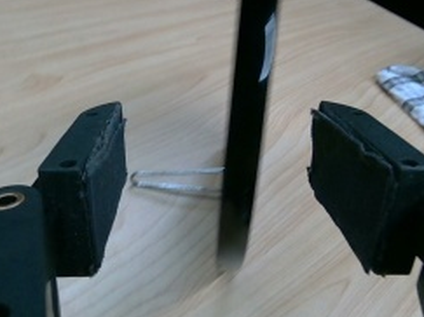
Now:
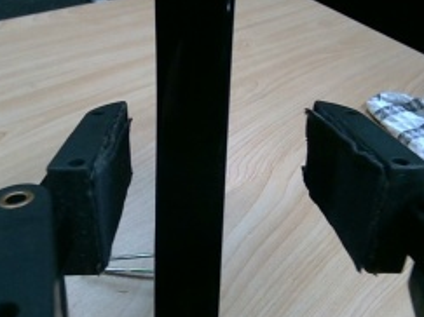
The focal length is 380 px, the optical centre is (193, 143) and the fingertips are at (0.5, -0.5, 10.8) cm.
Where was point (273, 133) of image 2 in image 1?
[290, 94]
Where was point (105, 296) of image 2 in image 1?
[148, 205]
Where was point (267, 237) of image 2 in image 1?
[282, 173]
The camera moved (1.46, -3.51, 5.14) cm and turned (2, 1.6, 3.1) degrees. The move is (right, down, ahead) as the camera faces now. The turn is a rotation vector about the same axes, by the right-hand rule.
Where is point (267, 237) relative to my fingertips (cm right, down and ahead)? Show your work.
In image 1: (282, 173)
Lens distortion: small
Corrected for the turn = (282, 173) rotated by (-2, -1.6, -3.1) degrees = (273, 182)
Shift in y = 182 - 237 = -55 px
Pixels from centre = 182 - 143 = 39 px
Depth = (focal length · move down - pixels from centre · move ahead) / shift = (380 · (-3.51) - 39 · 5.14) / (-55) = (-1333.8 - 200.46) / (-55) = -1534.26 / (-55) = 27.9 cm
Right of the camera = (x - centre x) · depth / focal length = (267 - 193) · 27.9 / 380 = 5.4 cm
Down from the camera = (y - centre y) · depth / focal length = (237 - 143) · 27.9 / 380 = 6.9 cm
Offset = (right, down, depth) - fingertips = (5.4, 6.9, 27.9) - (0.5, -0.5, 10.8) = (4.9, 7.4, 17.1) cm
Between the fingers? no
